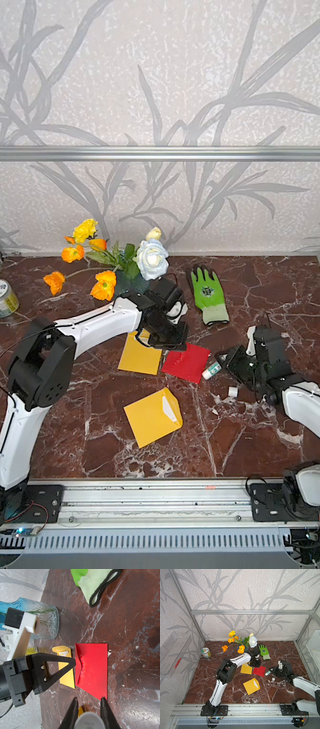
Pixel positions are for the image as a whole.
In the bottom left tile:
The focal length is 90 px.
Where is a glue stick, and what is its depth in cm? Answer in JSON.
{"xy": [89, 720], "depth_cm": 6.4}
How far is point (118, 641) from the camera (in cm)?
15.0
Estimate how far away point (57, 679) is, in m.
0.178
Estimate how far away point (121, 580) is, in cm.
14.1
